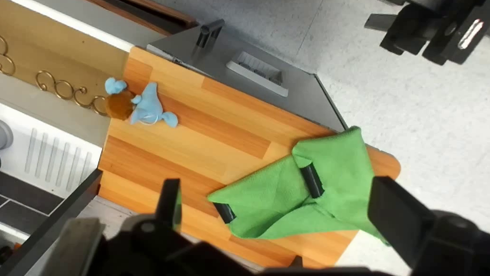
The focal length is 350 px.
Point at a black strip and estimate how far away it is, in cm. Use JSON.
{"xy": [308, 171], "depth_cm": 48.0}
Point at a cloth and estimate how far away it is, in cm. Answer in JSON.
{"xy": [278, 212], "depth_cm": 52.4}
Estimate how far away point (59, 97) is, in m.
0.615
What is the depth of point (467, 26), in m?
0.267
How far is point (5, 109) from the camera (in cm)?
56.1
